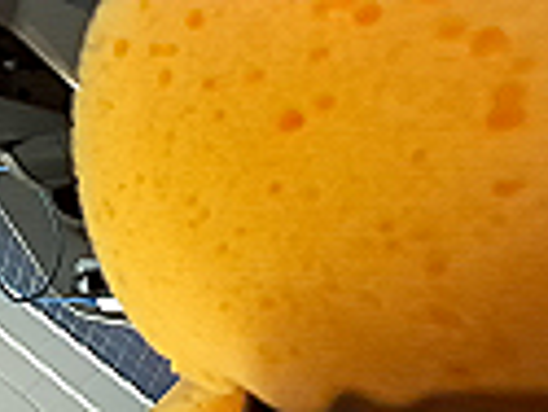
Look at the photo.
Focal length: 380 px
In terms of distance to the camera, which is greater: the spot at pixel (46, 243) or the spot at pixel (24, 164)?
spot at pixel (46, 243)

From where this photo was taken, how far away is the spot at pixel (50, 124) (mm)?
304

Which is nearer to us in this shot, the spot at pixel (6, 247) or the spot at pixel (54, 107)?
spot at pixel (54, 107)

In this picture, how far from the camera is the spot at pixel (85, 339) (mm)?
1016

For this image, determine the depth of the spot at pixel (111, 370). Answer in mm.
1035

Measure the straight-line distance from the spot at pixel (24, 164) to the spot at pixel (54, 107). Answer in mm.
89

